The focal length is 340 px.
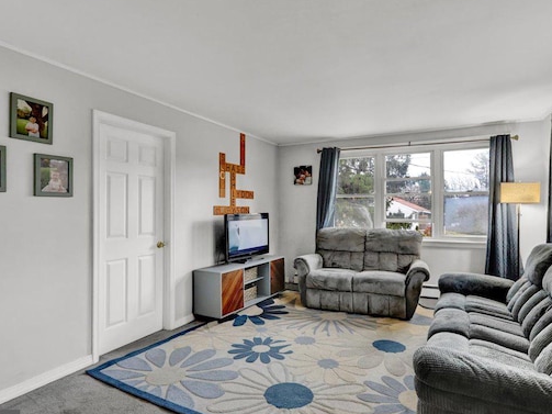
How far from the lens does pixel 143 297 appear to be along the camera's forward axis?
12.0ft

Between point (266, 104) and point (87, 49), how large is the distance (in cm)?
177

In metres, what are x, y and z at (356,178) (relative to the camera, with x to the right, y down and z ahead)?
(1.33, -0.47, 5.58)

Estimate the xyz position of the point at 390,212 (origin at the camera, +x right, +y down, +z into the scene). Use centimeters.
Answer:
(181, 9, 531)

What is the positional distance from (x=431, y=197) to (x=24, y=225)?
480 cm

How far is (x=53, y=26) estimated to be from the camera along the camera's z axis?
86.9 inches

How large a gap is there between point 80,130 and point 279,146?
3582 mm

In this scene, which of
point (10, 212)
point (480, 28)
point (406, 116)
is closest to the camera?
point (480, 28)

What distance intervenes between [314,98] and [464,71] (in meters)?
1.40

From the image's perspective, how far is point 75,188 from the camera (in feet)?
9.56

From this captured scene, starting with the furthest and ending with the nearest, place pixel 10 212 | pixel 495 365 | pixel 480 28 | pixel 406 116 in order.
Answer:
pixel 406 116 > pixel 10 212 > pixel 480 28 > pixel 495 365

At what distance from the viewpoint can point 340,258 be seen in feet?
16.3

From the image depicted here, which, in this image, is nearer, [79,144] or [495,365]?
[495,365]

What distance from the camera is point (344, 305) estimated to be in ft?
14.1

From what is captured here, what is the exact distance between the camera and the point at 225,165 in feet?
15.5

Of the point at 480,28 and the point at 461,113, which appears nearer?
the point at 480,28

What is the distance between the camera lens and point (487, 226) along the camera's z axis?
15.1ft

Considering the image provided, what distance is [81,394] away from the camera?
99.6 inches

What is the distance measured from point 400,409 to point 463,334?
0.65 meters

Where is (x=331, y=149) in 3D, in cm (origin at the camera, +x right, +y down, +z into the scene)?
(92, -93, 550)

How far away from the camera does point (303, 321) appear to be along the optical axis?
400 cm

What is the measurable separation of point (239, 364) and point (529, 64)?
340cm

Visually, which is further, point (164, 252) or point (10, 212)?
point (164, 252)
